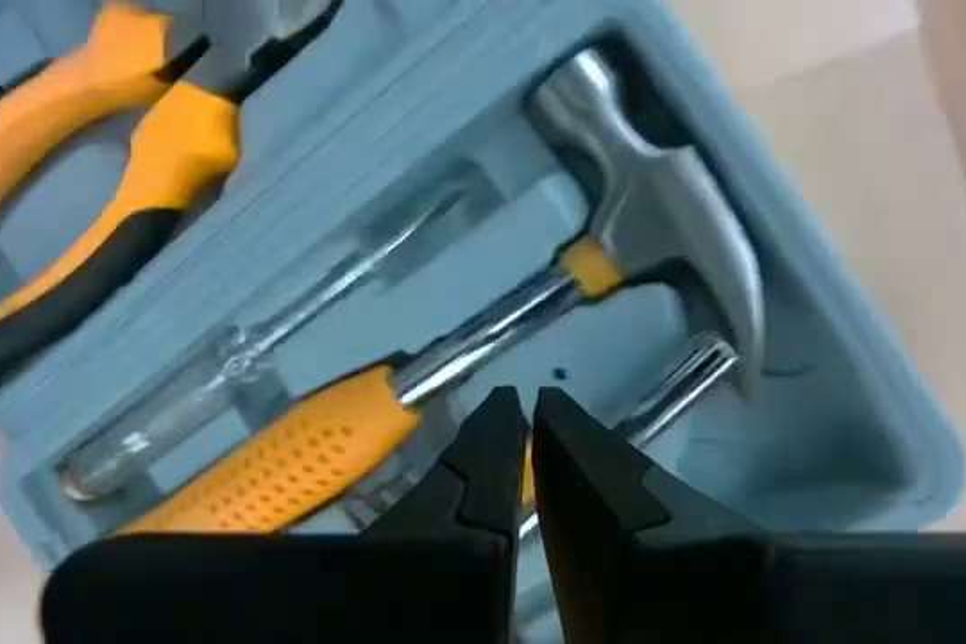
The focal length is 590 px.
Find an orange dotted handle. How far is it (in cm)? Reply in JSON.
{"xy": [306, 457], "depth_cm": 13.7}
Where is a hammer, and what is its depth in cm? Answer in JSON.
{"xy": [660, 220], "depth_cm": 12.0}
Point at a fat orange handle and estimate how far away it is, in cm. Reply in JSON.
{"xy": [101, 81], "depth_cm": 13.9}
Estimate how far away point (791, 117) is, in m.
0.127
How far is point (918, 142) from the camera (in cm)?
12.3
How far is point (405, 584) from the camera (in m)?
0.037
